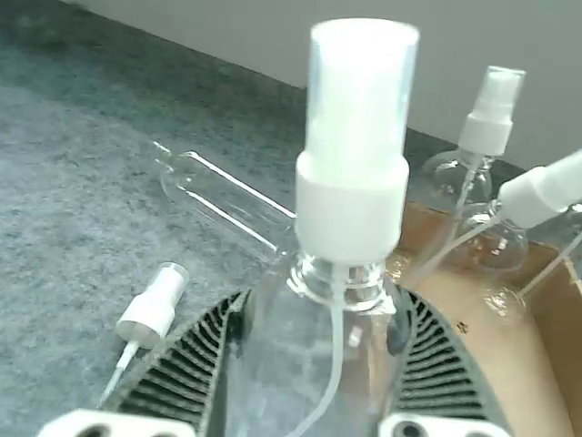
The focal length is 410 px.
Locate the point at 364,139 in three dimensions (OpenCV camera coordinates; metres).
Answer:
(0.010, -0.013, 0.068)

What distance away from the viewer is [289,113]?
1.312 ft

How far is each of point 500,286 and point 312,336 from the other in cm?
25.2

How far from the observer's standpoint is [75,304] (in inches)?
8.11

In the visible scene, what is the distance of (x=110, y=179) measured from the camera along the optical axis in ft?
0.89

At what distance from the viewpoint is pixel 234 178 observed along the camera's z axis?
1.014 feet

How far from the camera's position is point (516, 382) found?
253 mm

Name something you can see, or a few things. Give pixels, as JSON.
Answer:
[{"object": "clear bottle", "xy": [318, 355]}]

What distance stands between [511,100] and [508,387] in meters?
0.17

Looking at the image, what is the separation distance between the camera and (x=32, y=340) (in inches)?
7.42

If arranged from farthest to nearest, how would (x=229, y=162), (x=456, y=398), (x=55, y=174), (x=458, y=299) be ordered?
1. (x=229, y=162)
2. (x=458, y=299)
3. (x=55, y=174)
4. (x=456, y=398)

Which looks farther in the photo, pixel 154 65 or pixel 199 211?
pixel 154 65

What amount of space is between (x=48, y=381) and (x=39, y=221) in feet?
0.31

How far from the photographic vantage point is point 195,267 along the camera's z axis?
24.3 cm

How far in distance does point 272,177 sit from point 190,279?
4.63 inches

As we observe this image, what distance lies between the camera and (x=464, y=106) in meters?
0.43

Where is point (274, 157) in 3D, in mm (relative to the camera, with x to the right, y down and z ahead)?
(-23, -51, 343)

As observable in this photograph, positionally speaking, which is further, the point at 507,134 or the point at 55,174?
the point at 55,174
